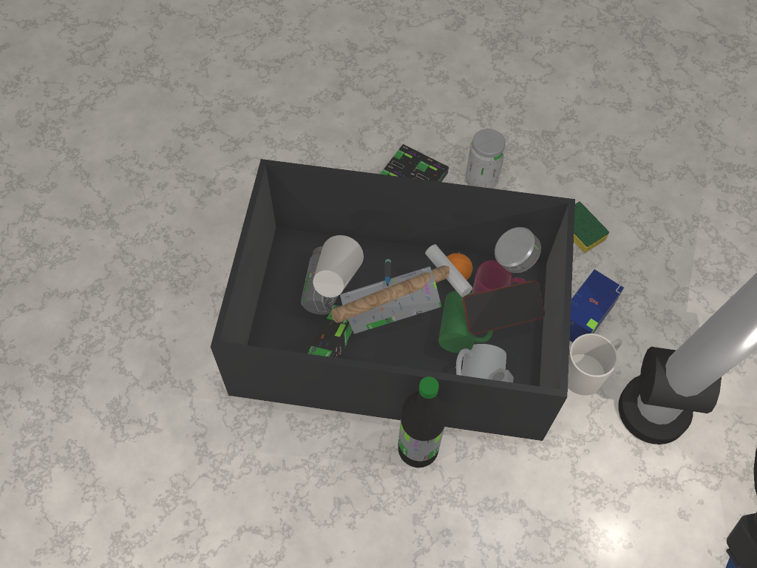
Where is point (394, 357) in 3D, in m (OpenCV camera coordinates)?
(0.031, 0.144, 1.658)

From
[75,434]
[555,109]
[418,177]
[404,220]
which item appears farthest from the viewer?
[555,109]

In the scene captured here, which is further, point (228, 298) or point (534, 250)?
point (534, 250)

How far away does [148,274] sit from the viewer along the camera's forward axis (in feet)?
5.726

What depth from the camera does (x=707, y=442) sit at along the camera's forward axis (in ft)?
5.204

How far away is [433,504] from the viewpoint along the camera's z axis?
152.2 centimetres

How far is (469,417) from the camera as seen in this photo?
5.031 feet

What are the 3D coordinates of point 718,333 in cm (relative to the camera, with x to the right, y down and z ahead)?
(48.8, 7.1, 121.6)

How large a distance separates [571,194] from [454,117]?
327mm

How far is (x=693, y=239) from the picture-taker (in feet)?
5.924

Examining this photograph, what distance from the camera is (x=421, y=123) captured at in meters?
1.951

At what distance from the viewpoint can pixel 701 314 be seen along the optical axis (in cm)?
171.8

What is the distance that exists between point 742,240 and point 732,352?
0.672m

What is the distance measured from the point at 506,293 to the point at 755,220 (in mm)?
652

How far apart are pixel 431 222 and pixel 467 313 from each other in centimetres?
23.3

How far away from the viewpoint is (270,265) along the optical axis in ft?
5.760

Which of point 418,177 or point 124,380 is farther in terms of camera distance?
point 418,177
